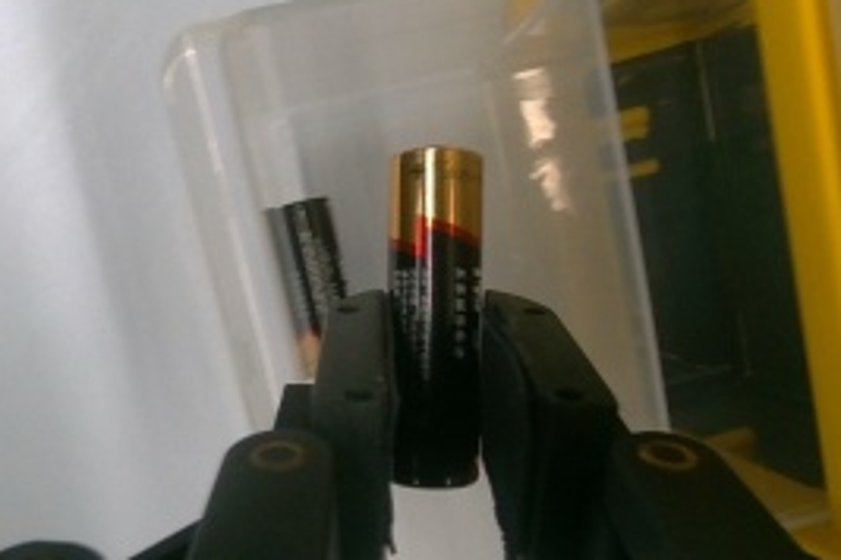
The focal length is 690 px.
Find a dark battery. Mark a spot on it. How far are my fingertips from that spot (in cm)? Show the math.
Where the fingertips would meet: at (433, 373), depth ≈ 11.2 cm
Dark battery: at (433, 171), depth ≈ 10.0 cm
Ahead = object depth − fingertip depth = 10.0 − 11.2 = -1.2 cm
Right of the fingertips ≈ -0.1 cm
Down from the fingertips ≈ -3.0 cm
Straight-line distance = √(ahead² + right² + down²) = √((-1.2)² + (-0.1)² + (-3.0)²) = 3.2 cm
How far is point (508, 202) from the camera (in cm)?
22.7
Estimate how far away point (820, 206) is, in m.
0.12
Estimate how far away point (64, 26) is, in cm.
20.5
